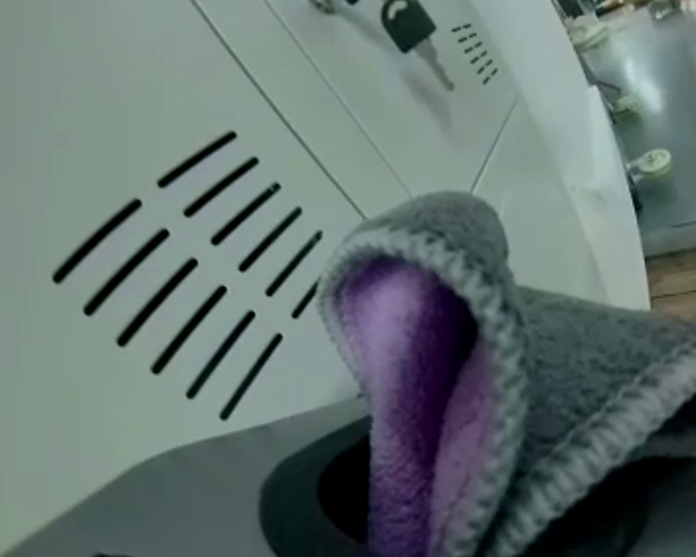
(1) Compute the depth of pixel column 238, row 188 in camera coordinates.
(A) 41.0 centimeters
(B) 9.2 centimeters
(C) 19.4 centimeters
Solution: (B) 9.2 centimeters
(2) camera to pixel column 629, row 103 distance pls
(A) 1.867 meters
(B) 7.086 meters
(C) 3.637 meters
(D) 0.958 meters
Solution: (D) 0.958 meters
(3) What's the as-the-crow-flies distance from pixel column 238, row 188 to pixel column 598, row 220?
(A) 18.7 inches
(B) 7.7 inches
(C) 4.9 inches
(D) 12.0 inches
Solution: (A) 18.7 inches
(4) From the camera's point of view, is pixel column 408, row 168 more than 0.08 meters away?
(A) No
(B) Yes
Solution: (B) Yes
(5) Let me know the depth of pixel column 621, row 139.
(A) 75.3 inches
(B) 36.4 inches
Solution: (B) 36.4 inches
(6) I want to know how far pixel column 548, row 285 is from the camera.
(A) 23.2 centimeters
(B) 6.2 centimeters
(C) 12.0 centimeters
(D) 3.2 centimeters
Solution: (A) 23.2 centimeters
